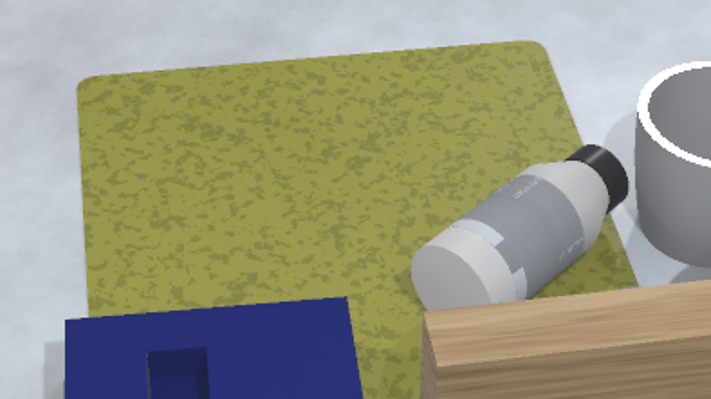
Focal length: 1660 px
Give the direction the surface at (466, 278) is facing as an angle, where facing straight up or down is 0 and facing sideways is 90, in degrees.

~89 degrees.

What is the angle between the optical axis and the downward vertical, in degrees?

~49 degrees.

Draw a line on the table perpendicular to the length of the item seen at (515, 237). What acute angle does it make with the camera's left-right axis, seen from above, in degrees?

~43 degrees.

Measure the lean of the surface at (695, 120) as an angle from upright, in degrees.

~6 degrees.

